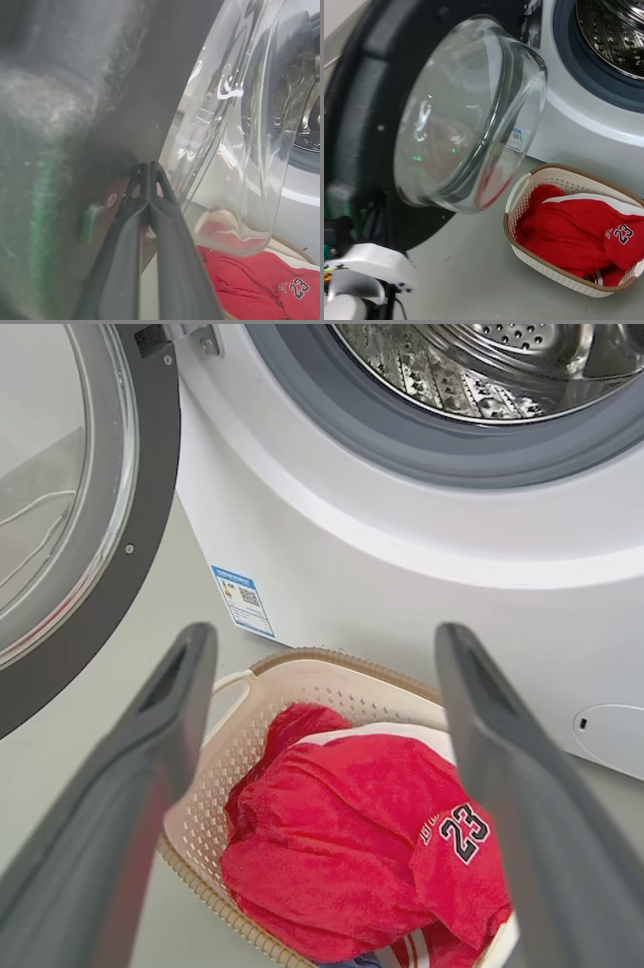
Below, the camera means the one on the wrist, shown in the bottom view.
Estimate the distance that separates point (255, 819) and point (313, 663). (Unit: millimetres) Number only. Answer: 158
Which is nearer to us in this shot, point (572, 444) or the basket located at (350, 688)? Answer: point (572, 444)
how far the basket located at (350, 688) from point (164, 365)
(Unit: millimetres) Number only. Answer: 335
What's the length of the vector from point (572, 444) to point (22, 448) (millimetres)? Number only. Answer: 386
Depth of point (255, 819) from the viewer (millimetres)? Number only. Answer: 535
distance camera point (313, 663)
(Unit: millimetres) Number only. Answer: 557
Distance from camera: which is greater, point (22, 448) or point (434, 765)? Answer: point (434, 765)
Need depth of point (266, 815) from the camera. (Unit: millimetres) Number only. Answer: 515
